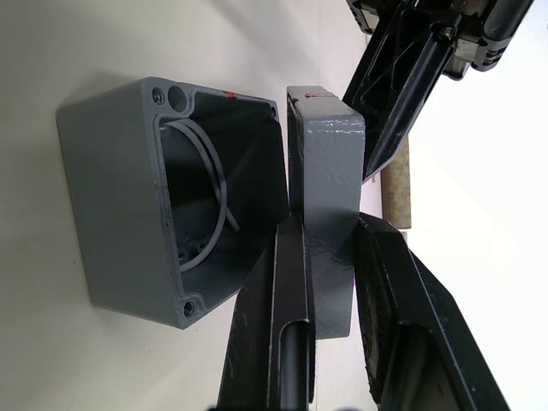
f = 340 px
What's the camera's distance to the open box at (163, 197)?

roughly 8.7 centimetres

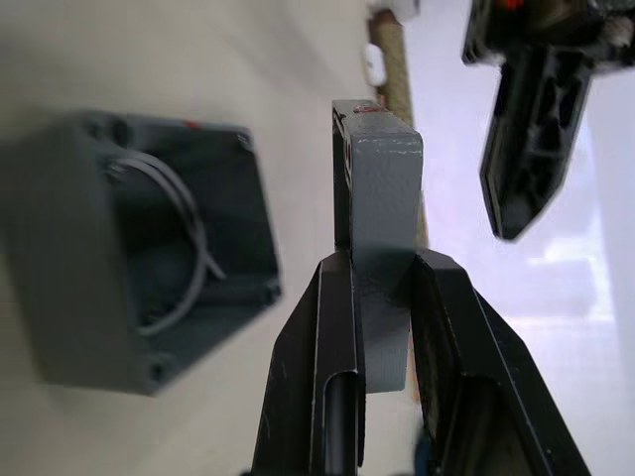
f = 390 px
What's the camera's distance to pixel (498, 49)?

roughly 14.2 centimetres

